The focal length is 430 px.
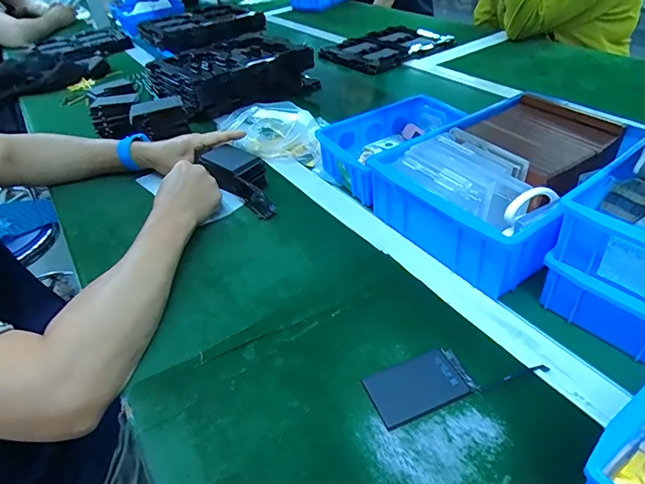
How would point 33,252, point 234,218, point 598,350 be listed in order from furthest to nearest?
point 33,252 → point 234,218 → point 598,350

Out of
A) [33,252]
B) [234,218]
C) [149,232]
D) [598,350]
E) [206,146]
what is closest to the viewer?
[598,350]

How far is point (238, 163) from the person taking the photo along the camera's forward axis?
587mm

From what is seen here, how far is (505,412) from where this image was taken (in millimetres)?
340

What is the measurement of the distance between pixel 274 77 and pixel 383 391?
702 millimetres

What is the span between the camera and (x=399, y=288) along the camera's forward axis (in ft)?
1.480

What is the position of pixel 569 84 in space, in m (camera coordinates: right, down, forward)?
(0.476, -0.304, 0.836)

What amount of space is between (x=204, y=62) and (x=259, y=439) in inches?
31.44

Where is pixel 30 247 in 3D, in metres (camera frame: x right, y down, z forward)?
(-0.817, 0.015, 1.212)

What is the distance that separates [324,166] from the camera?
645 millimetres

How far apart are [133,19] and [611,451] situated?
175.7 centimetres

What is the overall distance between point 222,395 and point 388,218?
28.1 centimetres

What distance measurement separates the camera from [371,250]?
502 mm

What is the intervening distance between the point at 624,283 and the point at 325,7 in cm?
147.1

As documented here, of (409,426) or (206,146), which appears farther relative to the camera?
(206,146)

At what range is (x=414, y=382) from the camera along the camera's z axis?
36.6 centimetres

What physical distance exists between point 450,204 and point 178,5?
77.48 inches

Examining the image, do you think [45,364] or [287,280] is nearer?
[45,364]

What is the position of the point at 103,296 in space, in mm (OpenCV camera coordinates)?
(-202, 50, 400)

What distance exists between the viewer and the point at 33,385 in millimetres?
327

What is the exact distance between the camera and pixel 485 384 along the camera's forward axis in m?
0.358

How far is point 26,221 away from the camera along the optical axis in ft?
4.044

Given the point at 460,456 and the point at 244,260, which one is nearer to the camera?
the point at 460,456
